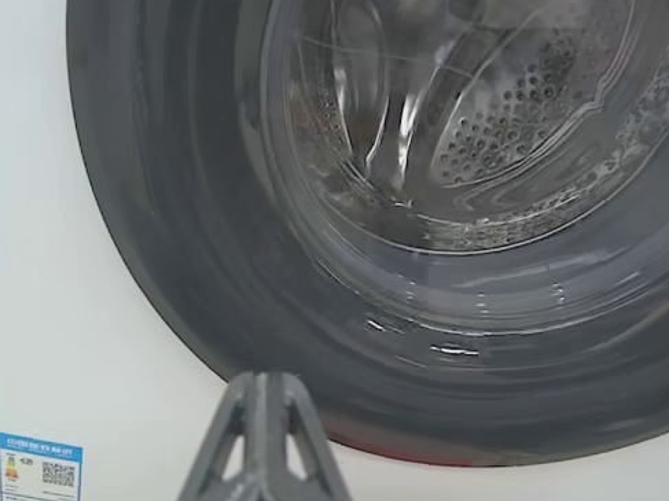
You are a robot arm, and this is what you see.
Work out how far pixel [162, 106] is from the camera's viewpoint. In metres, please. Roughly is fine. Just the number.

0.36

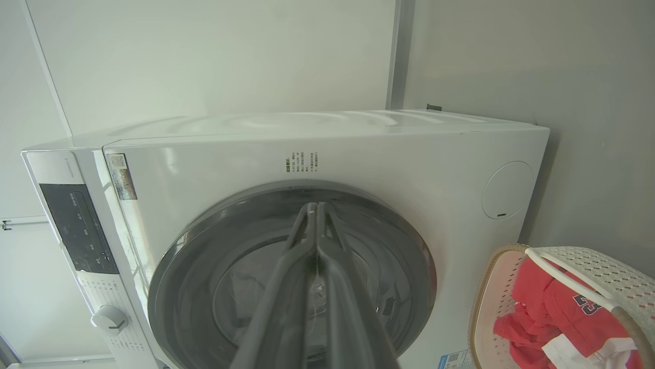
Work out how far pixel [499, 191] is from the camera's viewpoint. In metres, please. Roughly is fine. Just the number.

0.46

